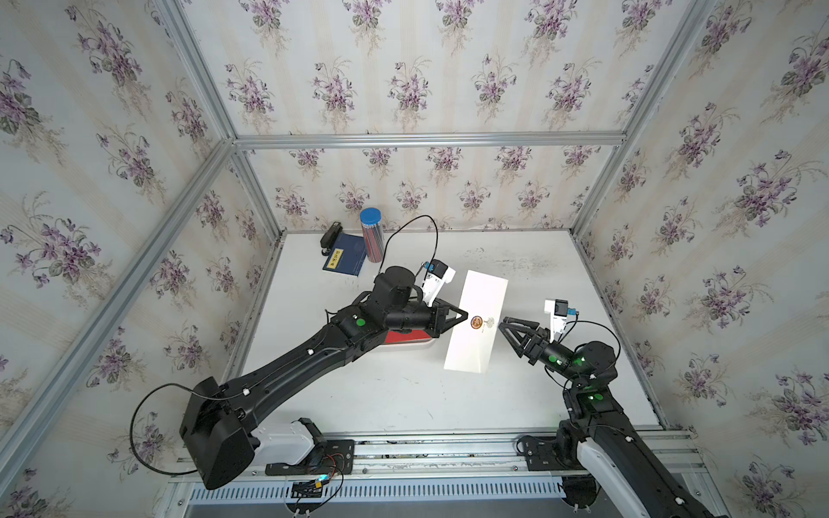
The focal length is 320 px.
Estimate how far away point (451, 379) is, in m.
0.870
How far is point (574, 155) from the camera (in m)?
1.045
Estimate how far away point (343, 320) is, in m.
0.539
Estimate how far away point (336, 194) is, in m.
1.149
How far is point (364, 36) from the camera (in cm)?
79.0
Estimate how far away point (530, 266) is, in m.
1.131
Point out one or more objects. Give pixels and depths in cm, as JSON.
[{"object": "dark blue book", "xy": [348, 252], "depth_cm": 115.4}, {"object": "black stapler", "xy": [328, 238], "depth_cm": 114.6}]
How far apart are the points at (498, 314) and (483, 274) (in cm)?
9.6
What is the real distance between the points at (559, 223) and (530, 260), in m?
0.252
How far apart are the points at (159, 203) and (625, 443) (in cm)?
105.0
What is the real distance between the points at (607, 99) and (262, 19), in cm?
93.5
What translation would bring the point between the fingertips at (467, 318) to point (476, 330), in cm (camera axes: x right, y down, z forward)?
2.2, 3.0, 1.7
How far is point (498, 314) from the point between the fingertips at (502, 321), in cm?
4.1
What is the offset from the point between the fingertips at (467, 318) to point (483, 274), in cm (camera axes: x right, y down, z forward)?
3.7, -9.3, 1.4
